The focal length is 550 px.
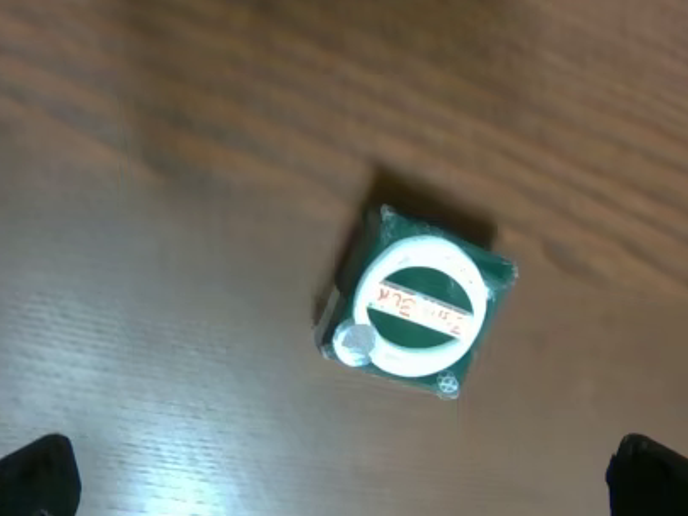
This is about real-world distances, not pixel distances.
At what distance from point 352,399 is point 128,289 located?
10.7 cm

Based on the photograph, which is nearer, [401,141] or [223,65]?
[223,65]

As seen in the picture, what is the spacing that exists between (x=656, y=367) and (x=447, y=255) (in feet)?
0.514

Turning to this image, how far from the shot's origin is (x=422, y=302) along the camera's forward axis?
217 millimetres

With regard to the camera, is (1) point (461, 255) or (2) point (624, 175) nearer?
(1) point (461, 255)

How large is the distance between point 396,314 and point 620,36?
16.2 cm

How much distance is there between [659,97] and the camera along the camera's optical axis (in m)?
0.259

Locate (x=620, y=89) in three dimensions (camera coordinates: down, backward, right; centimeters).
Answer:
(-7.7, -25.2, 12.6)

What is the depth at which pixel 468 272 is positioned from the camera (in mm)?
219

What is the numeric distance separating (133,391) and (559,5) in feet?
0.786

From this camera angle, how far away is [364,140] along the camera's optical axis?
0.740 feet

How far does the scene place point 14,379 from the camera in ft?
0.677

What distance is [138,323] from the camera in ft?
0.705

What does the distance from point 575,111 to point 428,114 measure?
7.1cm

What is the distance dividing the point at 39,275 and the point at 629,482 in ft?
0.650

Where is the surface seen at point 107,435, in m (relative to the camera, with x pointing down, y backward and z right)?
(0.072, -0.220, -0.096)

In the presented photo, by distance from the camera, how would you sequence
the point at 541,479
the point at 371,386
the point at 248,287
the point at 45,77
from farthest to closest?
the point at 541,479, the point at 371,386, the point at 248,287, the point at 45,77

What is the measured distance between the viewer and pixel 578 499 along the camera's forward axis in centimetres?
29.3

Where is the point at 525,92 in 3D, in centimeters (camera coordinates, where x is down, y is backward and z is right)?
(-7.1, -24.0, 7.8)

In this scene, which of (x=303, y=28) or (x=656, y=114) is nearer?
(x=303, y=28)

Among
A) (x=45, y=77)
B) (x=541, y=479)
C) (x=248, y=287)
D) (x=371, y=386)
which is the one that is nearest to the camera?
(x=45, y=77)

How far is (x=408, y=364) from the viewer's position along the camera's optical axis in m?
0.220

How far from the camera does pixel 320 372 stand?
9.41 inches
